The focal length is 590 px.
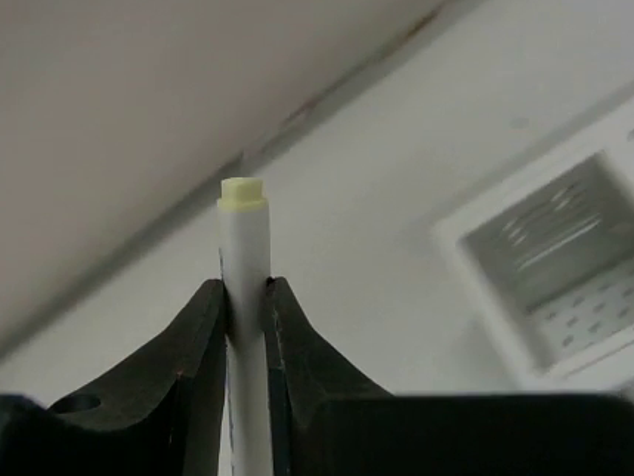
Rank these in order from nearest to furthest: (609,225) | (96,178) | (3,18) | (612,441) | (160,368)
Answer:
(612,441) → (160,368) → (609,225) → (3,18) → (96,178)

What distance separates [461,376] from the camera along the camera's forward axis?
409 mm

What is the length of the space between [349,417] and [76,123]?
1.737 feet

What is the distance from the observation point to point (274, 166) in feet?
1.849

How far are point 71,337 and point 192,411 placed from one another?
2.099 ft

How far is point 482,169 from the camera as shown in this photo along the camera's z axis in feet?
1.472

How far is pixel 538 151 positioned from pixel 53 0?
36.8cm

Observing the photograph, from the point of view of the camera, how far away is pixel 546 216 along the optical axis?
0.996ft

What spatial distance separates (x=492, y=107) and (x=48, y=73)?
13.95 inches

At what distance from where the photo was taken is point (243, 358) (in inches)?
5.50

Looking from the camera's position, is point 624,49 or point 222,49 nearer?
point 624,49

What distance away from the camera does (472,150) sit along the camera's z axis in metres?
0.459

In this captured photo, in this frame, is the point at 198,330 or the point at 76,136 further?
the point at 76,136

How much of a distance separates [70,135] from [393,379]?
1.149 ft

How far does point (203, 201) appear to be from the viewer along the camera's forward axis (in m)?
0.605

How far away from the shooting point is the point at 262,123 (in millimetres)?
583

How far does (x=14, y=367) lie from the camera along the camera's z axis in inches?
27.03

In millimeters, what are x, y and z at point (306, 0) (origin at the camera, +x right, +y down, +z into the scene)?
(-9, -199, 484)

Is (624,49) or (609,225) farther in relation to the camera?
(624,49)

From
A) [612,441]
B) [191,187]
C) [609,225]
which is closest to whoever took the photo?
[612,441]

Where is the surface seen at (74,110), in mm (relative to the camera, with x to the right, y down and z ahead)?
(-212, -112, 490)

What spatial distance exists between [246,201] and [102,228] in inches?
21.23

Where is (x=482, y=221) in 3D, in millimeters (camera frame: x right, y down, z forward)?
(81, -9, 295)
